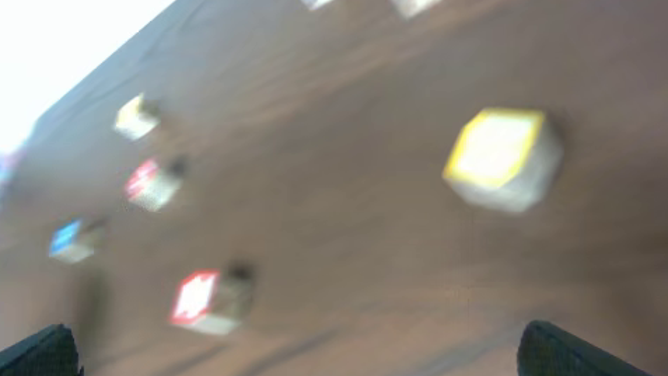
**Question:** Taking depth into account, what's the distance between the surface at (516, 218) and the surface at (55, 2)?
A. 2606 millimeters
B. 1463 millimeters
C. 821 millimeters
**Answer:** C

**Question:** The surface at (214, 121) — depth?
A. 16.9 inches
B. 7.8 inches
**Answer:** A

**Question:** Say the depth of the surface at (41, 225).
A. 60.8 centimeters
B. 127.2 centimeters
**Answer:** A

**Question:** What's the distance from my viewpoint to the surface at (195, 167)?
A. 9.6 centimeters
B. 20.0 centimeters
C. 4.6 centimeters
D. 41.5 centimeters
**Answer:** D

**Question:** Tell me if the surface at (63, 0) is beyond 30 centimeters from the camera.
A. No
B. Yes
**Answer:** B

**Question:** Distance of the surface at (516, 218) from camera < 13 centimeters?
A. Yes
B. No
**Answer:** B

